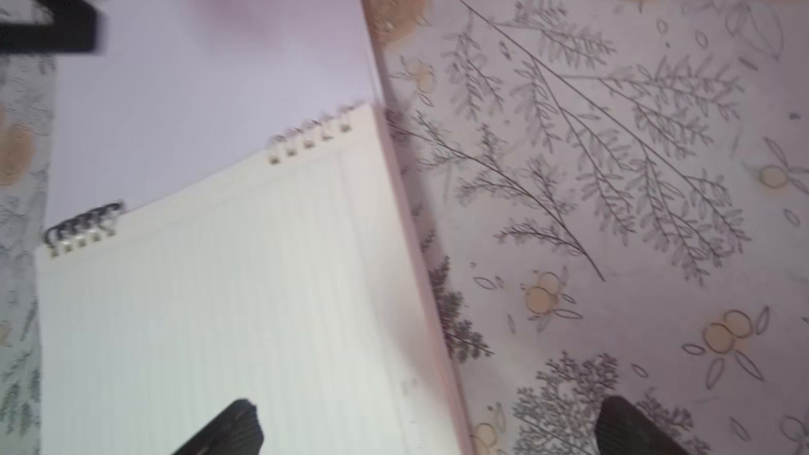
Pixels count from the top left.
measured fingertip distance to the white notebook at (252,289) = 12 centimetres
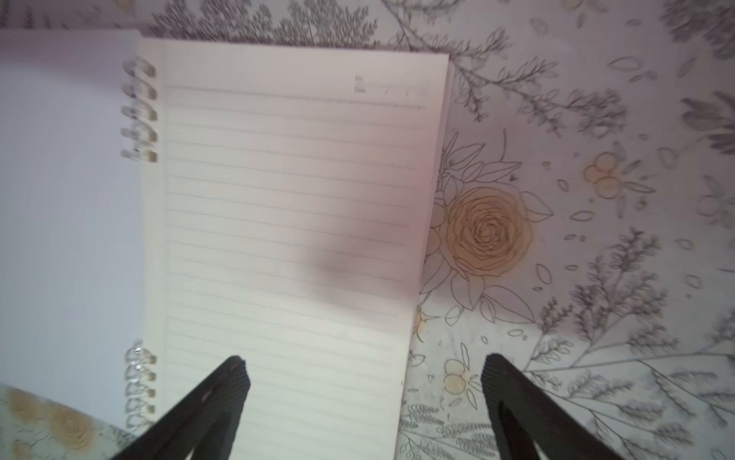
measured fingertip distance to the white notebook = 9 centimetres
